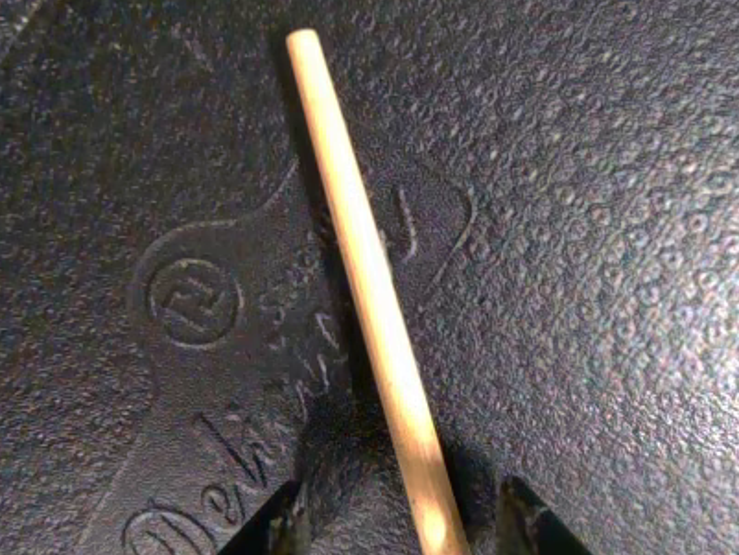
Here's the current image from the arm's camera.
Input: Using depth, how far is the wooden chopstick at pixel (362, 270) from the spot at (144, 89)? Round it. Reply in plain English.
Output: The 3D distance between the wooden chopstick at pixel (362, 270) and the spot at (144, 89) comes to 4 centimeters.
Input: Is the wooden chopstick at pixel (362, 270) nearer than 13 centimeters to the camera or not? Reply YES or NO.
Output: YES
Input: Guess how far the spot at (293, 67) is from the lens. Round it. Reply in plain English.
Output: Looking through the camera, the spot at (293, 67) is about 9 centimeters away.
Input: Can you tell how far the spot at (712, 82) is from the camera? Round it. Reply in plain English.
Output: From the viewpoint of this photo, the spot at (712, 82) is 9 centimeters away.
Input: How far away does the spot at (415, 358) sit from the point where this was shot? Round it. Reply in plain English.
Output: Relative to the camera, the spot at (415, 358) sits at a depth of 9 centimeters.
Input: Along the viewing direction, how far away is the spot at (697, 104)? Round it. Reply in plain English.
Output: From the lens, the spot at (697, 104) is about 9 centimeters away.
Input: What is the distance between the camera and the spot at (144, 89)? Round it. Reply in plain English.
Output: In this image, the depth of the spot at (144, 89) is roughly 9 centimeters.
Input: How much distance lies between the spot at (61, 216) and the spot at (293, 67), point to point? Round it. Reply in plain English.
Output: Taking depth into account, the spot at (61, 216) and the spot at (293, 67) are 4 centimeters apart.
